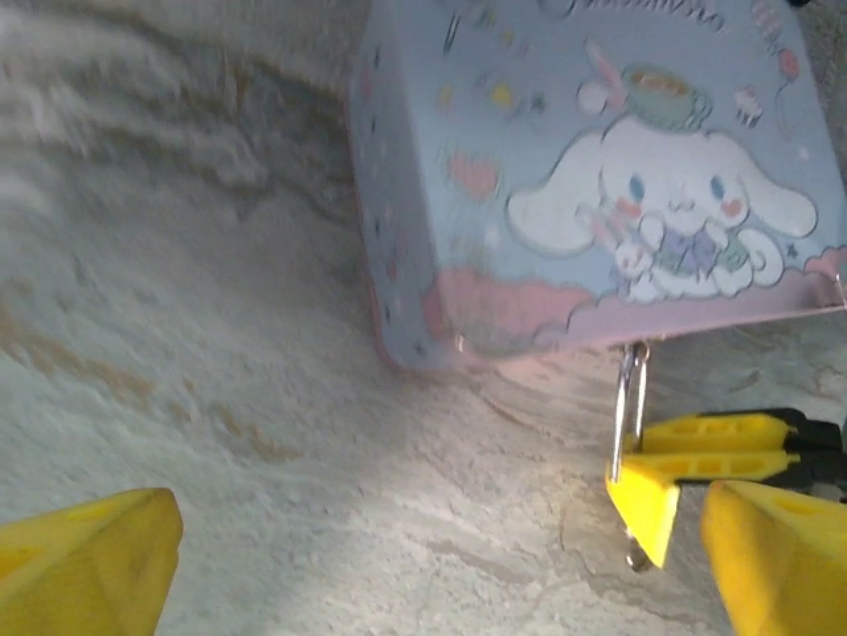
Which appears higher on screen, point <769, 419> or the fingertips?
Point <769, 419> is higher in the picture.
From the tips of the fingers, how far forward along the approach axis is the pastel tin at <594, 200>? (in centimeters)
Looks like 8.6 centimeters.
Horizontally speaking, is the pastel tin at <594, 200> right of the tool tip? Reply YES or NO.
YES
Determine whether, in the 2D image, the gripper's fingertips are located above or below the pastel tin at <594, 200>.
In the 2D image, the gripper's fingertips are below the pastel tin at <594, 200>.
